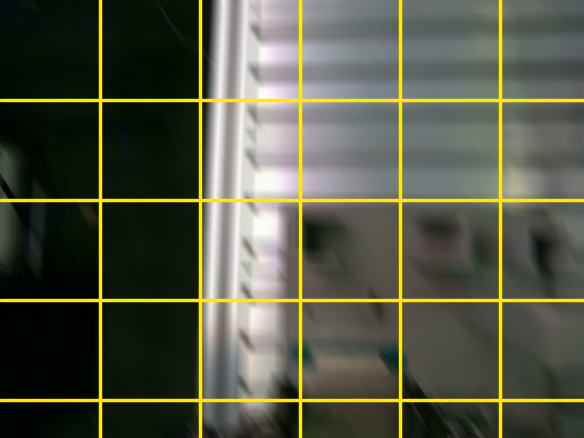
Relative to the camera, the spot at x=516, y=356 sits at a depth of 11 inches.
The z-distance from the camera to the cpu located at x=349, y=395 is 5 inches.
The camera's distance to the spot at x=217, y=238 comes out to 13 inches.
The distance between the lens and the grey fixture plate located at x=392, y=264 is 12 inches.
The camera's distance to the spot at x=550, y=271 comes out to 11 inches.
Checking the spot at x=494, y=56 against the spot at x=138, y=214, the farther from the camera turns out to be the spot at x=138, y=214.
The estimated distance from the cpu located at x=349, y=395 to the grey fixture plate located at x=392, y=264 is 7 inches.
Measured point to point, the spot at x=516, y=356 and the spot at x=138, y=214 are 46 inches apart.
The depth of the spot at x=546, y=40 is 12 inches.
